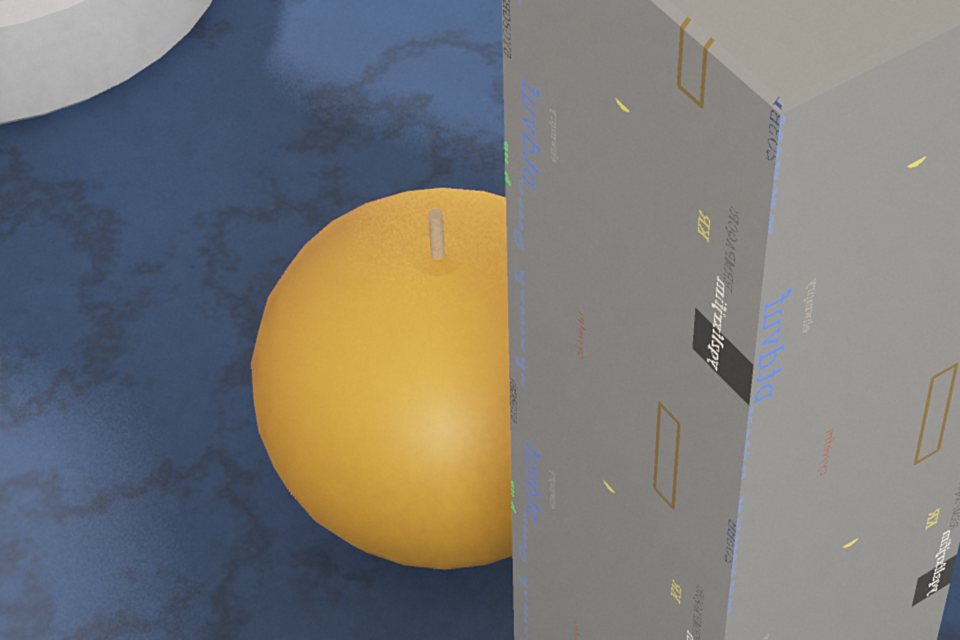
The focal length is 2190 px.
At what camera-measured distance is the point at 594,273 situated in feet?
0.796

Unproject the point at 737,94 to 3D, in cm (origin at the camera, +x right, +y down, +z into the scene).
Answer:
(2.3, -2.1, 19.9)

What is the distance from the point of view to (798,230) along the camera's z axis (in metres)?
0.208

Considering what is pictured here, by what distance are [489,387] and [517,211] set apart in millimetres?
123

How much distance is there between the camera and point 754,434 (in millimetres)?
229

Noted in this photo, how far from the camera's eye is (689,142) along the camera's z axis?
21.1 centimetres

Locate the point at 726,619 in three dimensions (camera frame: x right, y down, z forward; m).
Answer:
(0.029, 0.035, 0.253)

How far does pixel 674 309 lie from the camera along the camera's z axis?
229 mm

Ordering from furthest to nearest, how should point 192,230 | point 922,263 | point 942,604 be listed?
point 192,230 → point 942,604 → point 922,263

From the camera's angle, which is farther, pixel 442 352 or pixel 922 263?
pixel 442 352

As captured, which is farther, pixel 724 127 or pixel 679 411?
pixel 679 411

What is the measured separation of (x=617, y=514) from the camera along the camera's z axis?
26.7cm

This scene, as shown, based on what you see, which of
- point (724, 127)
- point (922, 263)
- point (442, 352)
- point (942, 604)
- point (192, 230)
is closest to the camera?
point (724, 127)

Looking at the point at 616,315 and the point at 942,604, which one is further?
the point at 942,604

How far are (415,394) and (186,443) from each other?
84 mm

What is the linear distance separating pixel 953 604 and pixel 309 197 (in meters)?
0.169

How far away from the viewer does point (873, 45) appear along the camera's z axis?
19.9cm

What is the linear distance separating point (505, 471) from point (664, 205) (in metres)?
0.162

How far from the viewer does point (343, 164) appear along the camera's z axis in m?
0.494

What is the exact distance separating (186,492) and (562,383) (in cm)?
18.3

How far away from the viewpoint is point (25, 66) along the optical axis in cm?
49.1

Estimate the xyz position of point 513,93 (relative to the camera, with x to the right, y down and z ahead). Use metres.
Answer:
(0.004, -0.025, 0.240)
